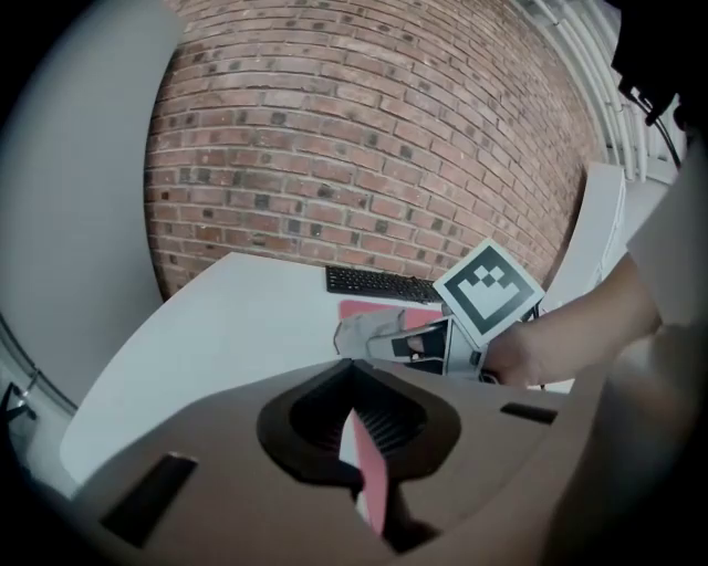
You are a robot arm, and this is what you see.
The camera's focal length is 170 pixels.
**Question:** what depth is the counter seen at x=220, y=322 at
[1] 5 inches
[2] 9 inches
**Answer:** 2

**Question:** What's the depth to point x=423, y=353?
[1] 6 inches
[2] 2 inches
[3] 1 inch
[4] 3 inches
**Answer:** 1

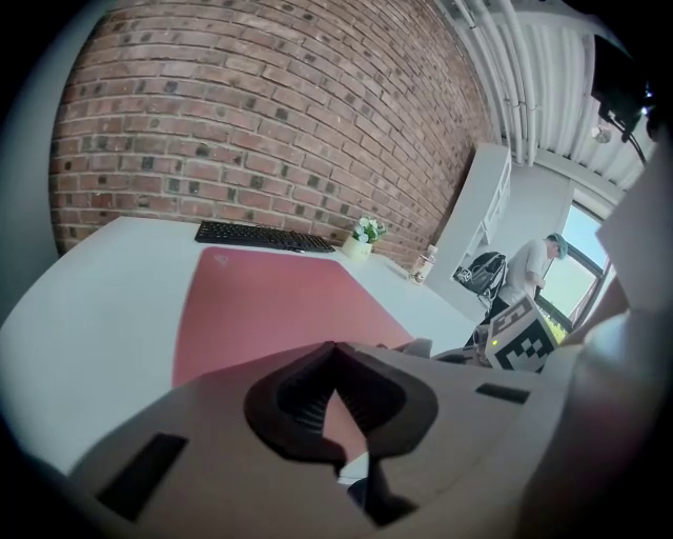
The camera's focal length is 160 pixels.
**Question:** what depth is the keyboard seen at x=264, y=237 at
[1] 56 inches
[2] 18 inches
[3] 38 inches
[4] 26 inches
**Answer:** 2

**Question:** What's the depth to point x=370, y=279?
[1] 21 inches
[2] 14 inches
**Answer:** 1

